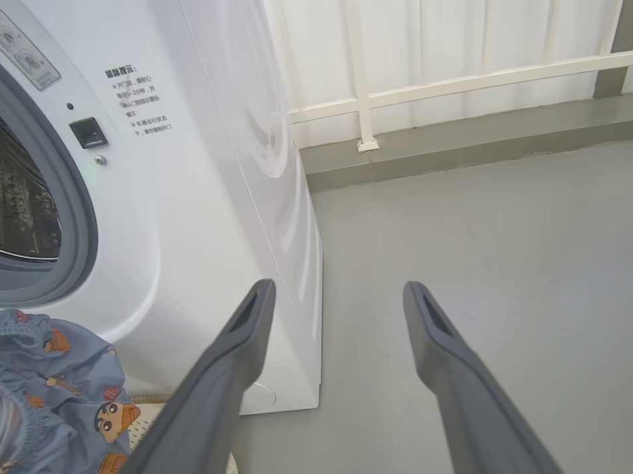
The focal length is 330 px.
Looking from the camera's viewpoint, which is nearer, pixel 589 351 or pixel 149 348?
pixel 149 348

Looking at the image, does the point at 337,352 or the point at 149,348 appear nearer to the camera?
the point at 149,348

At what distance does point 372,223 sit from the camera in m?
0.87

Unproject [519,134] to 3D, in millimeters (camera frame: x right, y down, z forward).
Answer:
(610, -307, 943)

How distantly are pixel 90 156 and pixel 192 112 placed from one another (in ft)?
0.34

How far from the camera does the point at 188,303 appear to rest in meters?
0.34

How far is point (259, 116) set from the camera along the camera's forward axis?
37.9 centimetres

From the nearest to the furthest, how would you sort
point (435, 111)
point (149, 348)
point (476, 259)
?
point (149, 348) < point (476, 259) < point (435, 111)

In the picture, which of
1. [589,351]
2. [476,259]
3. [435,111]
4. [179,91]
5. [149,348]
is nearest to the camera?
[179,91]

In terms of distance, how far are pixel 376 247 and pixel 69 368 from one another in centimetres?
62.0

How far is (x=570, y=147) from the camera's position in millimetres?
934

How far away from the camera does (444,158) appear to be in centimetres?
98.9

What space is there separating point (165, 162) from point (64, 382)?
214mm

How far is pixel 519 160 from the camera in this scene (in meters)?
0.97

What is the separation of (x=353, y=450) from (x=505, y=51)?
1.07m

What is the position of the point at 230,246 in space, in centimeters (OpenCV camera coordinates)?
(-7.6, 0.9, 29.0)

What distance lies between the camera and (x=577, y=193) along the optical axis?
777 mm

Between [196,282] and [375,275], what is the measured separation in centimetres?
45.6

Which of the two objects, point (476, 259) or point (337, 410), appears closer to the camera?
point (337, 410)

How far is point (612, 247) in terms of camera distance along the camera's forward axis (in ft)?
2.01

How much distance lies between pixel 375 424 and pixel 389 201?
0.63m

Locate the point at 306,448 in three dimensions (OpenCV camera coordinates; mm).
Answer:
(-13, 296, 449)

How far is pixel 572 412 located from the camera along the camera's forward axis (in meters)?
0.41
